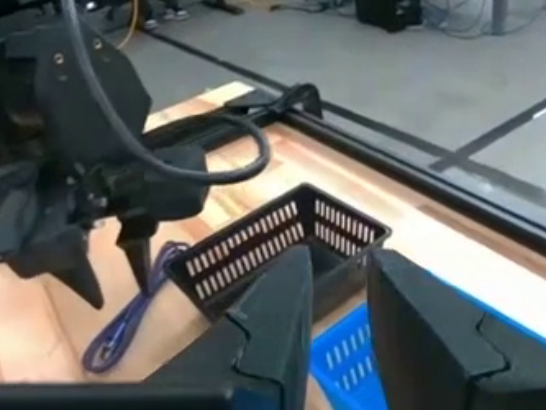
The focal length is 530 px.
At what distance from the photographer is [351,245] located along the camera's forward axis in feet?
1.53

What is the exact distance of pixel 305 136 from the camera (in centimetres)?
69.0

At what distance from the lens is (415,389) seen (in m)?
0.08

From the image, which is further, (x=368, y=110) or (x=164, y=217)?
(x=368, y=110)

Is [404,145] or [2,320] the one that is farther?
[404,145]

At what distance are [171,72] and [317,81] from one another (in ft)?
3.56

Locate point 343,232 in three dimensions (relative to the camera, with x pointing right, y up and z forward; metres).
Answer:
(0.062, -0.023, 0.469)

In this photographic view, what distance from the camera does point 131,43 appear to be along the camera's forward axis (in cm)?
427.5

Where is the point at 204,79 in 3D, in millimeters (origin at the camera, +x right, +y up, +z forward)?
(-428, 789, 3351)

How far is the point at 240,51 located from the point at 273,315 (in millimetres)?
3798

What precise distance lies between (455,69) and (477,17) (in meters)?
0.83

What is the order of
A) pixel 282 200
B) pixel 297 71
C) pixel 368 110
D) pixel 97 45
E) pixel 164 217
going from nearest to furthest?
1. pixel 97 45
2. pixel 164 217
3. pixel 282 200
4. pixel 368 110
5. pixel 297 71

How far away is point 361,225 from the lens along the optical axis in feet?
1.47

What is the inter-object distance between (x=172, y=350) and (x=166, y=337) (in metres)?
0.02

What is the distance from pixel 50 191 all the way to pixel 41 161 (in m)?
0.02

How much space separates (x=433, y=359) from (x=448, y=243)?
426 millimetres

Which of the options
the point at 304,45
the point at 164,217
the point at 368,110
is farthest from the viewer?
the point at 304,45

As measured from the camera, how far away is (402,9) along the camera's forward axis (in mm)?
3431

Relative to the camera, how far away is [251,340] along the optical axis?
68 millimetres

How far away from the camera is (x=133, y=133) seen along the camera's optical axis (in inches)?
11.99

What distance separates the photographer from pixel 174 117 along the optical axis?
31.22 inches

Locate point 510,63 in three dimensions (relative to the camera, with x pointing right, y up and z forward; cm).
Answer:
(129.4, 77.1, 281.0)
